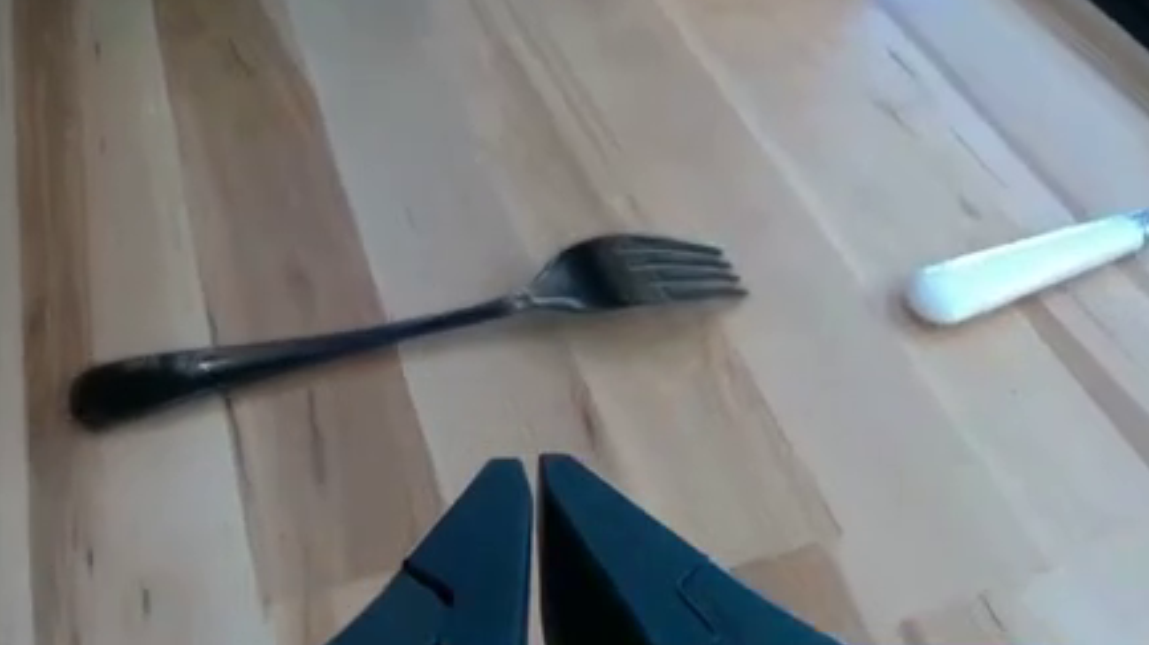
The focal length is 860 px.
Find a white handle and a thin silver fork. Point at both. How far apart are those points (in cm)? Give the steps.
White handle: at (991, 277), depth ≈ 24.4 cm
Thin silver fork: at (611, 274), depth ≈ 22.5 cm
Difference in the image plane ≈ 11.2 cm
Depth difference = 24.4 - 22.5 = 1.9 cm
Distance = √(difference in the image plane² + depth difference²) = √(11.2² + 1.9²) = 11.4 cm
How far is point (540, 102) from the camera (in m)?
0.279
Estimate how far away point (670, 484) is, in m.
0.203
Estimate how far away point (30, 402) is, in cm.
19.9
